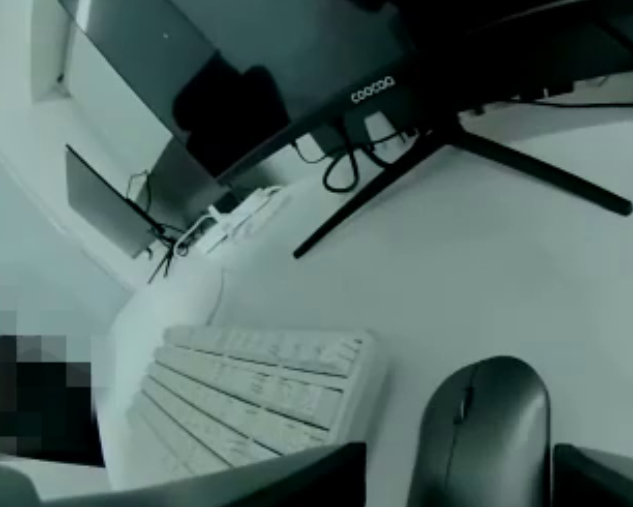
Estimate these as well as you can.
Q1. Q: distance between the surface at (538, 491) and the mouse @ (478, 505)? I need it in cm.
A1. 1.9 cm

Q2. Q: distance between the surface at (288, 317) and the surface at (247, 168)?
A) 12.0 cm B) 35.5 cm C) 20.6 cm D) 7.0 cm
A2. C)

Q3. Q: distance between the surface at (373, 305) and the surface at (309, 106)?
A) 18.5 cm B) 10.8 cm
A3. A)

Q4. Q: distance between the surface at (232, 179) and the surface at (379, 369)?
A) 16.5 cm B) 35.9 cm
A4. B)

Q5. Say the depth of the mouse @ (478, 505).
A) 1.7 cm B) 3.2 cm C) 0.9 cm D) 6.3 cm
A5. D)

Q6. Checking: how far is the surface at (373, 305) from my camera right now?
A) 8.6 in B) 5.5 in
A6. A)

